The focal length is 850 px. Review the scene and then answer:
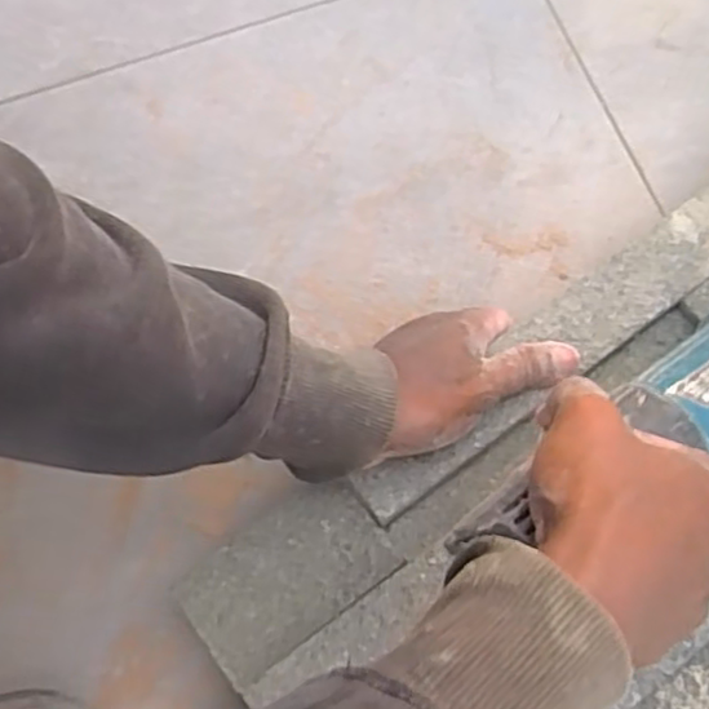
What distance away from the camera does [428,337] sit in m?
0.408

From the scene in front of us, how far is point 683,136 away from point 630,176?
0.147 feet

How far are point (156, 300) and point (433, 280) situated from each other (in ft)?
0.751

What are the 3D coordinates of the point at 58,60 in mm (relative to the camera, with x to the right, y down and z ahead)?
(-189, -189, 567)

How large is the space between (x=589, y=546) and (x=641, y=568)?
0.020 m

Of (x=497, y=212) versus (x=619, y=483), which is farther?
(x=497, y=212)

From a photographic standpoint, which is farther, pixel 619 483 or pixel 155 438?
pixel 155 438

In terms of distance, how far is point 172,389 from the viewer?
32.3 centimetres

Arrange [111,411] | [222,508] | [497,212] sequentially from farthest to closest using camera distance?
[497,212]
[222,508]
[111,411]

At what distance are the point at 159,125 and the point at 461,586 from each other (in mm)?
395

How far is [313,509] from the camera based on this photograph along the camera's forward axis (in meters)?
0.427

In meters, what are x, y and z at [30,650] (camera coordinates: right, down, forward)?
(-0.168, 0.153, 0.444)

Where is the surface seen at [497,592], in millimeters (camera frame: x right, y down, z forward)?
(43, 71, 249)

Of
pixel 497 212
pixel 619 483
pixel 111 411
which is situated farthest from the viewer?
pixel 497 212

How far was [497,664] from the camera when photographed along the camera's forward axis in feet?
0.766

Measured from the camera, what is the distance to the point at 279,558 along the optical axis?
1.373ft

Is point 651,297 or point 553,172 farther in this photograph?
point 553,172

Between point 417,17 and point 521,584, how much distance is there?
0.435 metres

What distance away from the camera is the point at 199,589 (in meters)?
0.413

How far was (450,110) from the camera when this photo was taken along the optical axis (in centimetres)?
55.0

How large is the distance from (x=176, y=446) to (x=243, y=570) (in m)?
0.104

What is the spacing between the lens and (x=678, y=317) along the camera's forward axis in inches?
17.50

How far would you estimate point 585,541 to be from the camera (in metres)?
0.272
